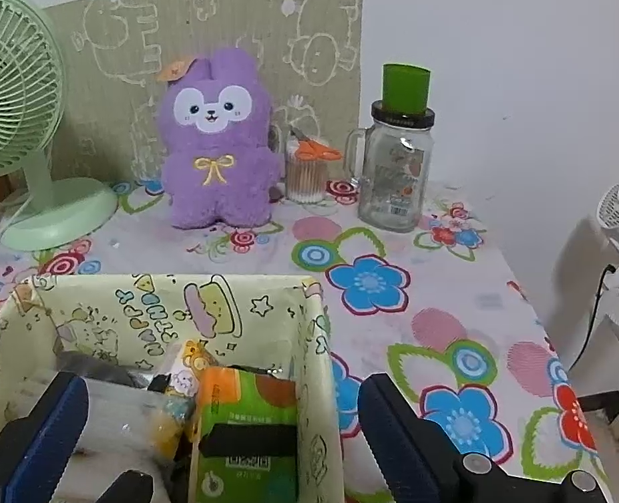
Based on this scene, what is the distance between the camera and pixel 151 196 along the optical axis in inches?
20.69

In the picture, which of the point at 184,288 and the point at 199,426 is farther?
the point at 184,288

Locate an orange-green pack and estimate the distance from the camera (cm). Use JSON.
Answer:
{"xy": [249, 441], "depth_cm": 18.4}

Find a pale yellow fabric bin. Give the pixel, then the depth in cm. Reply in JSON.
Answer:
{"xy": [319, 347], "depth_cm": 19.9}

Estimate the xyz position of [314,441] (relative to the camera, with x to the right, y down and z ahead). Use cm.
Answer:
(0.5, 8.0, 16.3)

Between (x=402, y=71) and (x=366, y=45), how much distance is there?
126 mm

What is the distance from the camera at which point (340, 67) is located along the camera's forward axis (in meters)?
0.503

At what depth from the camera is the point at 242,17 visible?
456 millimetres

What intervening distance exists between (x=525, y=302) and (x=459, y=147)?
0.273 meters

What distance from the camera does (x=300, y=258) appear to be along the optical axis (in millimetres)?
425

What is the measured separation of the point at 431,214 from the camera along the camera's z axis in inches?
20.59

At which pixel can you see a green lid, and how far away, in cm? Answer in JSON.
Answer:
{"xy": [405, 89], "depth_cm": 39.9}

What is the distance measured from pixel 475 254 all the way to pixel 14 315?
0.452 m

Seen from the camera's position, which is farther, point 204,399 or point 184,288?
point 184,288

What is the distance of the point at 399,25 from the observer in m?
0.474

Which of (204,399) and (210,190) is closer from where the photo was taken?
(204,399)

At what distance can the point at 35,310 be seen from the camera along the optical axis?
0.222m

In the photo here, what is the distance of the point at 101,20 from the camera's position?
432 millimetres

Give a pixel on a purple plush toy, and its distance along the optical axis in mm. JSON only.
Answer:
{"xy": [219, 147], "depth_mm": 432}

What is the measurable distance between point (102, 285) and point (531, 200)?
25.73 inches

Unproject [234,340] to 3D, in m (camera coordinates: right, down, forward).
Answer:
(-0.047, 0.057, 0.256)
